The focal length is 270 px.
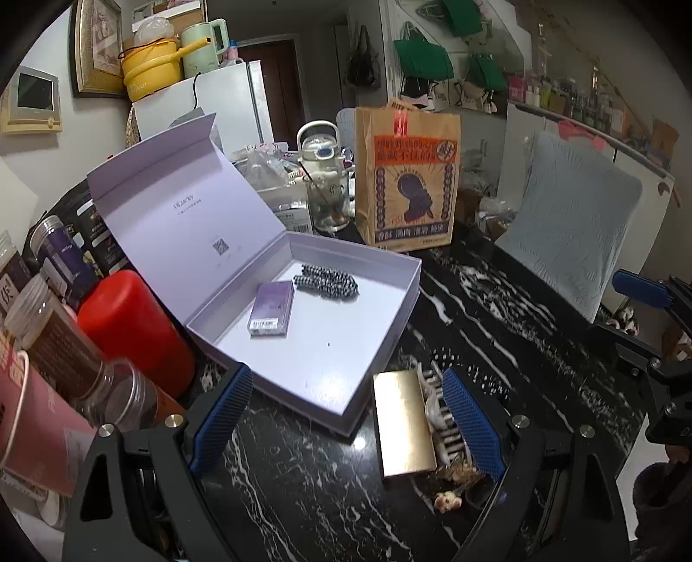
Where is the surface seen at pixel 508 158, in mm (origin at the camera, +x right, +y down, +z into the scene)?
(1077, -879, 1336)

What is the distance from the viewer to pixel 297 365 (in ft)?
0.98

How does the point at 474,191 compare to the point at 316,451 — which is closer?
the point at 316,451

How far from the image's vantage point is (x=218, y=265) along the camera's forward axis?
0.33 m

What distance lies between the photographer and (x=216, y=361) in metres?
0.30

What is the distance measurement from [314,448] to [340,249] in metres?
0.27

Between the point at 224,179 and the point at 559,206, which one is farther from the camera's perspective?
the point at 559,206

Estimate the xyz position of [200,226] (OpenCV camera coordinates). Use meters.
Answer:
(-0.199, -0.091, 0.319)

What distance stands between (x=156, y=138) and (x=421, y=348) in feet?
1.47

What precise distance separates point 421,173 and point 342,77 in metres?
2.97

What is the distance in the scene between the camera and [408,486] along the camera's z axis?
191mm

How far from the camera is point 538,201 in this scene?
685 millimetres

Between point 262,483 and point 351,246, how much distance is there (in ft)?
1.04

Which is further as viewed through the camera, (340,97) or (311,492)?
(340,97)

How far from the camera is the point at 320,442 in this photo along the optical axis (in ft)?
0.76

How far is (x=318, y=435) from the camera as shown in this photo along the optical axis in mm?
238

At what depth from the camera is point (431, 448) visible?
186mm

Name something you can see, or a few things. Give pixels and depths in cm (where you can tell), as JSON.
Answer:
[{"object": "pale blue cushion", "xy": [571, 225]}, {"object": "open lilac gift box", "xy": [381, 302], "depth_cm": 35.8}, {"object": "small purple carton", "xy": [271, 312], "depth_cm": 34.0}, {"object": "brown paper bag", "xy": [407, 186], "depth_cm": 36.5}, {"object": "red canister", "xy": [134, 328], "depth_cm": 20.2}, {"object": "black-and-white beaded band", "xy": [326, 284]}]
